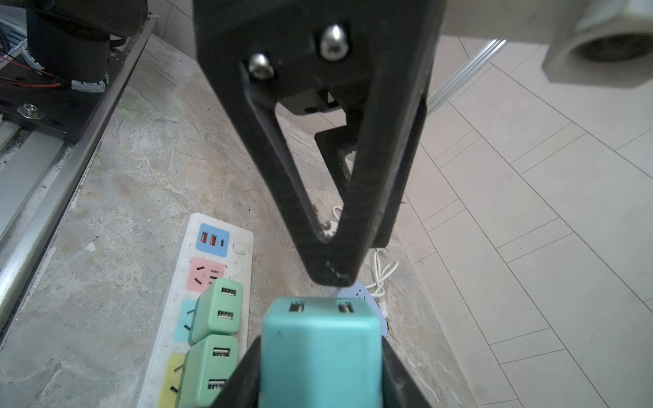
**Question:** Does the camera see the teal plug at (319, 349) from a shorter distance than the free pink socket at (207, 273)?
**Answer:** yep

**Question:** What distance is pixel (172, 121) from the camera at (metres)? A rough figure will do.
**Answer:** I'd estimate 0.36 metres.

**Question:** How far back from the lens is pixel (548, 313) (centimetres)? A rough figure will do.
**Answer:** I'd say 48 centimetres.

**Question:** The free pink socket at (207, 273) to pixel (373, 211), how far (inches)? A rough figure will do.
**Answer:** Somewhere around 9 inches.

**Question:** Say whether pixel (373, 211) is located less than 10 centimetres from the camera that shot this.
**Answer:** yep

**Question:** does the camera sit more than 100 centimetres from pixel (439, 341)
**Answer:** nope

